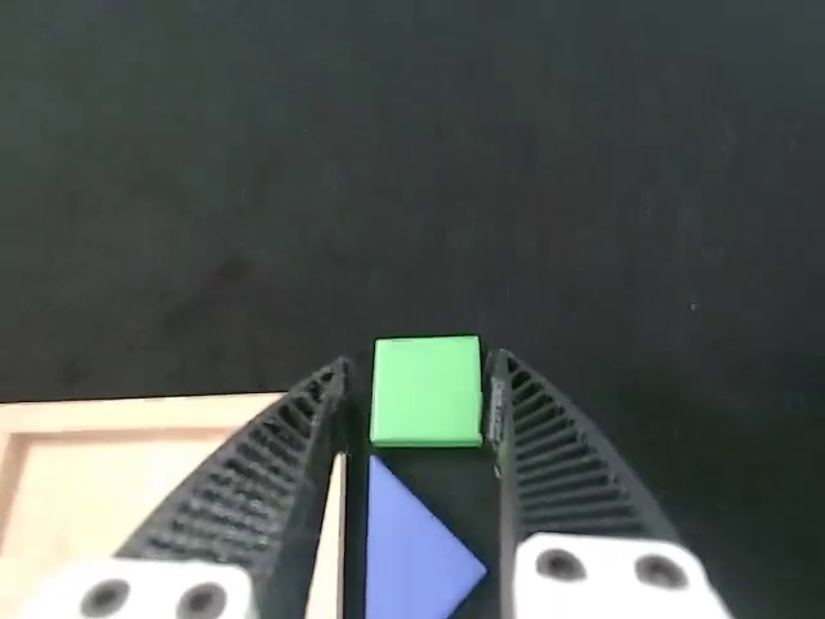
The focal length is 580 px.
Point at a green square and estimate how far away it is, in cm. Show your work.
Pixel: (426, 391)
Edges: (426, 337), (426, 446)
Apparent span = 446 - 337 = 109 px
Physical span: about 3.6 cm
Distance = focal length * physical span / apparent span = 580 * 3.6 / 109 = 19.2 cm
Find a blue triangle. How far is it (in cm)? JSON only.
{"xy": [410, 548], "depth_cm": 17.4}
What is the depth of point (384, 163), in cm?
24.7
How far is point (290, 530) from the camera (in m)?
0.09
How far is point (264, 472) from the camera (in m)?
0.10
